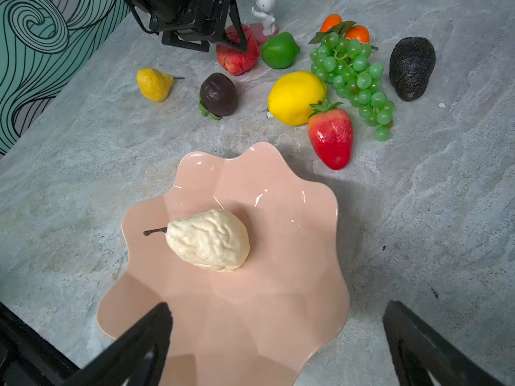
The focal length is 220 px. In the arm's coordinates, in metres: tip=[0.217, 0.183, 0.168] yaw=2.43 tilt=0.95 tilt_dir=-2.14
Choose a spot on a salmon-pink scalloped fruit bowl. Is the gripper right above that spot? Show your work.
Salmon-pink scalloped fruit bowl: at (256, 317)
Spot straight below the gripper: (301, 309)
Gap right in the picture: about -0.050 m
Gap up in the picture: about -0.006 m
Picture right, in the arm's axes = (cos(yaw), sin(yaw)) = (cos(2.43), sin(2.43)) = (-0.757, 0.653)
Picture up, in the arm's axes = (-sin(yaw), cos(yaw)) = (-0.653, -0.757)
Move = gap right * picture right + gap up * picture up = -0.050 * (-0.757, 0.653) + (-0.006) * (-0.653, -0.757) = (0.042, -0.028) m
Goal = tip + move = (0.217, 0.183) + (0.042, -0.028) = (0.259, 0.155) m
Length of the move = sqrt(0.042^2 + (-0.028)^2) = 0.050 m
Lined up (within 0.02 m)? 0.050 >= 0.02, so no
